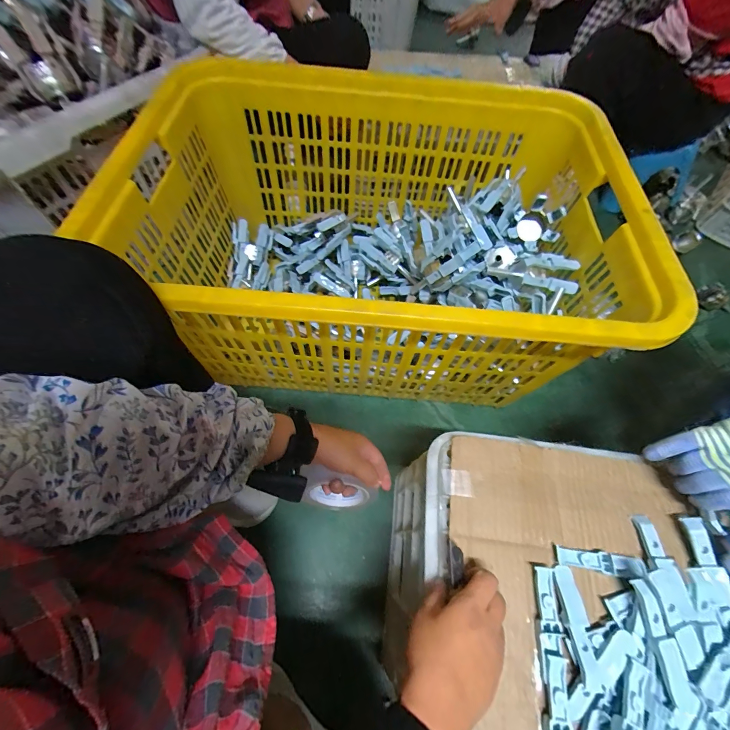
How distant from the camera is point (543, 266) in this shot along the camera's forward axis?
613mm

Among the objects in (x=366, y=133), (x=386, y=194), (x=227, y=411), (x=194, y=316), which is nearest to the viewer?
(x=227, y=411)

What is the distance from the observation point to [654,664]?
0.327 metres

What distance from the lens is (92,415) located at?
0.255 meters

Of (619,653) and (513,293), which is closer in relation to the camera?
(619,653)

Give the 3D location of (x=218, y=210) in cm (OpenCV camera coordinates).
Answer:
(-35.1, -36.9, 79.2)

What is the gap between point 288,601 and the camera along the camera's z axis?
0.593 metres

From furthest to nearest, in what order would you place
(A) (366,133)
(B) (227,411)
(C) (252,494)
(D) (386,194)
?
(D) (386,194), (A) (366,133), (C) (252,494), (B) (227,411)

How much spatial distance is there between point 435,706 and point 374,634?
387mm

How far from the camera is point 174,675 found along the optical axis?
1.002ft

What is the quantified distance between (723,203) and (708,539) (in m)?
1.190

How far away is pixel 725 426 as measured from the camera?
35.9 cm

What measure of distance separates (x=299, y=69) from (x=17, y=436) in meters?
0.787

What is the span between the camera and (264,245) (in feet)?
2.831

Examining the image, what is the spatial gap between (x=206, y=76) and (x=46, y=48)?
0.826 feet

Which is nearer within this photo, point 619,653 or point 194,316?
point 619,653

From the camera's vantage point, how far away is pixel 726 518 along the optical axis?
381 millimetres

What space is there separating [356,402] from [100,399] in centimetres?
52.8

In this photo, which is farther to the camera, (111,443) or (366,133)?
(366,133)

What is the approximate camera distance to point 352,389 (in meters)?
0.773

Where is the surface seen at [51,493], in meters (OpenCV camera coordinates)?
(-0.204, 0.083, 0.215)

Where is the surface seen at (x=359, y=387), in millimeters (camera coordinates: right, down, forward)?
(-15, 50, 771)

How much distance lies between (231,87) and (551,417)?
3.210ft
